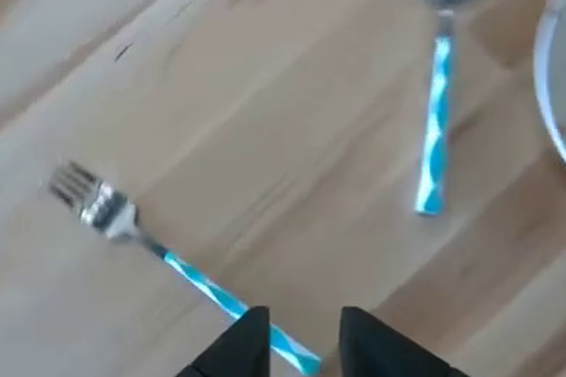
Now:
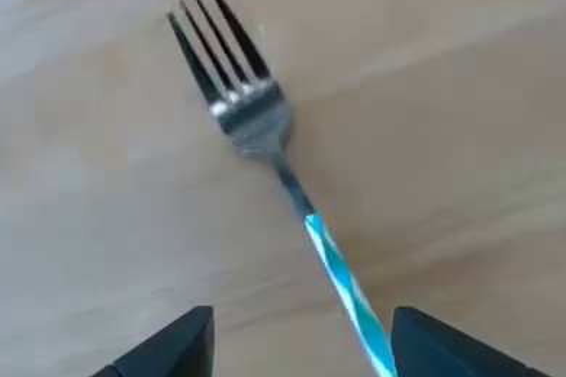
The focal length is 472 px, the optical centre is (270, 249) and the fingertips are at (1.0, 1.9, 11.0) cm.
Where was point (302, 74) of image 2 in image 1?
[132, 180]
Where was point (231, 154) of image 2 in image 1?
[110, 244]
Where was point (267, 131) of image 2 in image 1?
[123, 219]
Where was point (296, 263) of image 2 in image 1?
[170, 287]
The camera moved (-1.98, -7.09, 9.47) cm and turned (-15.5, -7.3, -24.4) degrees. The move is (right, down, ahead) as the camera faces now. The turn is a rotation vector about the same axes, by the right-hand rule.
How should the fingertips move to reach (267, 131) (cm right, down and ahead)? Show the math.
Match in image 1: (123, 219)
Lens distortion: small
With the camera's turn undone = (123, 219) rotated by (15.5, 7.3, 24.4) degrees = (231, 42)
Parallax in y = 42 - 131 = -89 px
Pixels from centre = 42 - 249 = -207 px
Depth = (focal length × move down - pixels from centre × move ahead) / parallax = (472 × (-7.09) - (-207) × 9.47) / (-89) = (-3346.48 - (-1960.29)) / (-89) = -1386.19 / (-89) = 15.6 cm
Right of the camera = (x - centre x) × depth / focal length = (267 - 270) × 15.6 / 472 = -0.1 cm
Down from the camera = (y - centre y) × depth / focal length = (131 - 249) × 15.6 / 472 = -3.9 cm
From the fingertips = (right, down, depth) - fingertips = (-0.1, -3.9, 15.6) - (1.0, 1.9, 11.0) = (-1.1, -5.8, 4.6) cm
If I closed now, would that point be between the fingertips? no
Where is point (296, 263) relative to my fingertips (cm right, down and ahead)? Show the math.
Match in image 1: (170, 287)
Lens distortion: small
With the camera's turn undone = (170, 287) rotated by (15.5, 7.3, 24.4) degrees = (249, 130)
Parallax in y = 130 - 263 = -133 px
Pixels from centre = 130 - 249 = -119 px
Depth = (focal length × move down - pixels from centre × move ahead) / parallax = (472 × (-7.09) - (-119) × 9.47) / (-133) = (-3346.48 - (-1126.93)) / (-133) = -2219.55 / (-133) = 16.7 cm
Right of the camera = (x - centre x) × depth / focal length = (296 - 270) × 16.7 / 472 = 0.9 cm
Down from the camera = (y - centre y) × depth / focal length = (263 - 249) × 16.7 / 472 = 0.5 cm
From the fingertips = (right, down, depth) - fingertips = (0.9, 0.5, 16.7) - (1.0, 1.9, 11.0) = (-0.1, -1.4, 5.7) cm
If I closed now, would that point be between the fingertips? no
